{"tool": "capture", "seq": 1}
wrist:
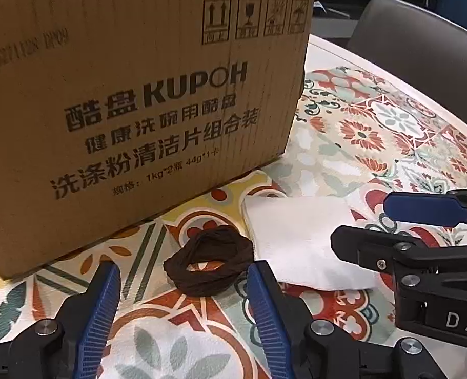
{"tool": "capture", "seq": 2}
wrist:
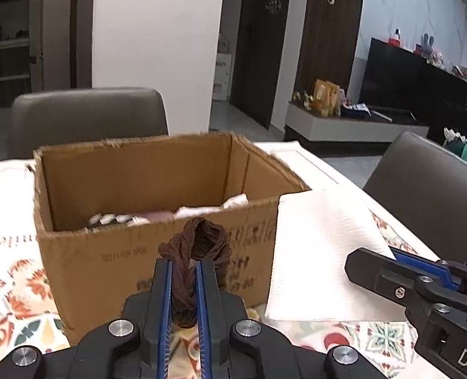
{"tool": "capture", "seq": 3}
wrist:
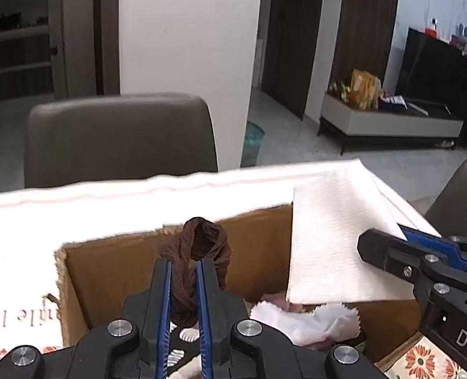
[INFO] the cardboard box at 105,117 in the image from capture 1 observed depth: 13 cm
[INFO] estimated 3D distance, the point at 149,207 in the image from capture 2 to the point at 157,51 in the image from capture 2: 116 cm
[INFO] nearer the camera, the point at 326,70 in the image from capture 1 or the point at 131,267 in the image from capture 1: the point at 131,267 in the image from capture 1
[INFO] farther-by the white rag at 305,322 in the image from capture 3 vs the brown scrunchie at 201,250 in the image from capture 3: 8 cm
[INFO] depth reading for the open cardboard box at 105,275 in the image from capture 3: 21 cm
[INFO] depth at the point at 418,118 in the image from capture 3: 249 cm
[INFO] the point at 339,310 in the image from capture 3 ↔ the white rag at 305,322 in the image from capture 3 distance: 3 cm
